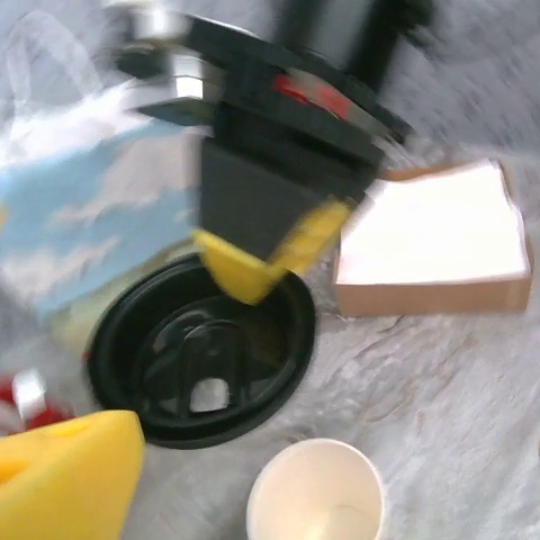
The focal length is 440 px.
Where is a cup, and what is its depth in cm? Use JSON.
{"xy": [315, 495], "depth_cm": 33.1}
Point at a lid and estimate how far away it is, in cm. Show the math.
Pixel: (203, 349)
Edge pixels: (180, 448), (213, 281)
Span in pixels = sqrt((213 - 180)^2 + (448 - 281)^2) = 170 px
Real span ≈ 7.3 cm
Distance from the camera = focal length * real span / span in pixels = 440 * 7.3 / 170 = 18.9 cm
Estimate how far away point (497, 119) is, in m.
0.738
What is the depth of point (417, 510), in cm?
36.1
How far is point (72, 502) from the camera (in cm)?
7.2
